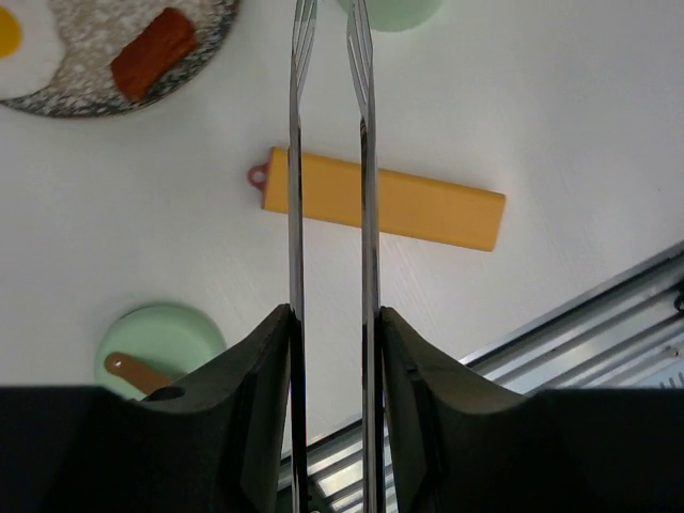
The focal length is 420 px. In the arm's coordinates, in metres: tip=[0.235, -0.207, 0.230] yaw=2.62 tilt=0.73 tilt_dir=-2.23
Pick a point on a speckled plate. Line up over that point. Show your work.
Speckled plate: at (96, 27)
Spot straight below the gripper: (309, 246)
Offset right in the image ≈ -0.162 m
Offset up in the image ≈ 0.169 m
Image right, in the arm's axes = (cos(yaw), sin(yaw)) = (cos(2.62), sin(2.62)) = (-0.867, 0.498)
Image up, in the arm's axes = (-sin(yaw), cos(yaw)) = (-0.498, -0.867)
Move = offset right × image right + offset up × image up = -0.162 × (-0.867, 0.498) + 0.169 × (-0.498, -0.867) = (0.056, -0.227) m
Goal = tip + move = (0.235, -0.207) + (0.056, -0.227) = (0.291, -0.434) m
Distance to move = √(0.056² + (-0.227)²) = 0.234 m
Lined up before the move (within 0.02 m)? 0.234 ≥ 0.02, so no
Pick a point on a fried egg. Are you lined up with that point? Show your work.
Fried egg: at (32, 47)
Spot straight below the gripper: (309, 246)
Offset right in the image ≈ -0.203 m
Offset up in the image ≈ 0.149 m
Image right, in the arm's axes = (cos(yaw), sin(yaw)) = (cos(2.62), sin(2.62)) = (-0.867, 0.498)
Image up, in the arm's axes = (-sin(yaw), cos(yaw)) = (-0.498, -0.867)
Move = offset right × image right + offset up × image up = -0.203 × (-0.867, 0.498) + 0.149 × (-0.498, -0.867) = (0.102, -0.230) m
Goal = tip + move = (0.235, -0.207) + (0.102, -0.230) = (0.337, -0.437) m
Distance to move = √(0.102² + (-0.230)²) = 0.252 m
Lined up (within 0.02 m)? 0.252 ≥ 0.02, so no
